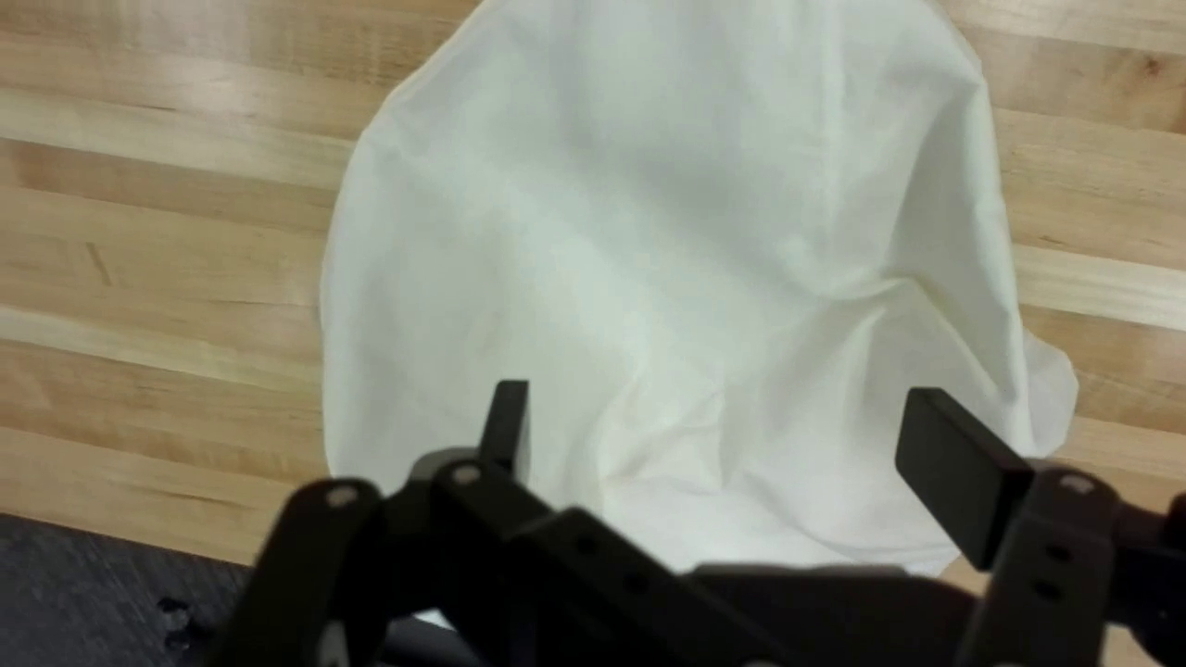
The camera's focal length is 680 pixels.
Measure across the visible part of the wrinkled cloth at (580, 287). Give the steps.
True span ≈ 23.3 cm
Endpoints: (321, 287), (1015, 287)
Span in the image = 1015 − 321 = 694 px
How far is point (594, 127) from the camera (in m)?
0.240
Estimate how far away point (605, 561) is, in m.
0.086
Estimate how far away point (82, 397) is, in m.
0.427
